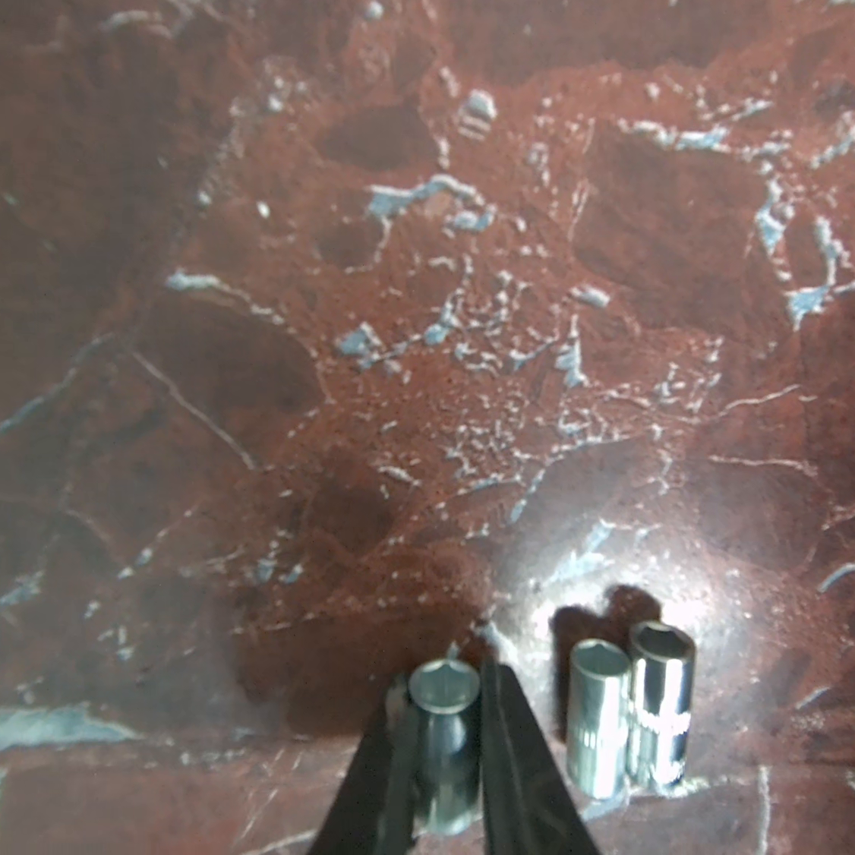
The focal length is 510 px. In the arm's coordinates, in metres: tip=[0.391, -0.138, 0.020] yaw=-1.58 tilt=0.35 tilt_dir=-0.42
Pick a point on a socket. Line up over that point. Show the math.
Socket: pixel (443, 749)
Spot straight below the gripper: (450, 687)
Error right in the image ~ -0.003 m
Error up in the image ~ -0.005 m
Image right, in the arm's axes = (cos(yaw), sin(yaw)) = (cos(-1.58), sin(-1.58)) = (-0.009, -1.000)
Image up, in the arm's axes = (-sin(yaw), cos(yaw)) = (1.000, -0.009)
Move = error right * image right + error up * image up = -0.003 * (-0.009, -1.000) + (-0.005) * (1.000, -0.009) = (-0.005, 0.003) m
Target = tip + move = (0.391, -0.138) + (-0.005, 0.003) = (0.386, -0.135) m
Distance to move = sqrt((-0.005)**2 + 0.003**2) = 0.006 m
Already lined up (within 0.02 m)? 0.006 < 0.02, so yes
